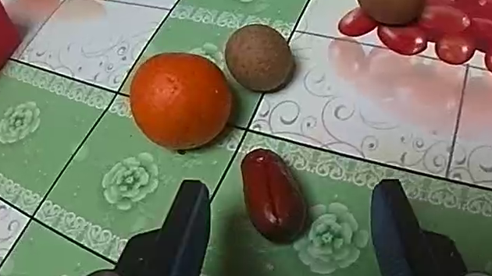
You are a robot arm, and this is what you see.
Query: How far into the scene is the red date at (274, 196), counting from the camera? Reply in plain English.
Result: The range from the camera to the red date at (274, 196) is 12.9cm.
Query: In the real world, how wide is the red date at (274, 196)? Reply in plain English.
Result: To fit around the red date at (274, 196), the fingers should spread 1.7cm.
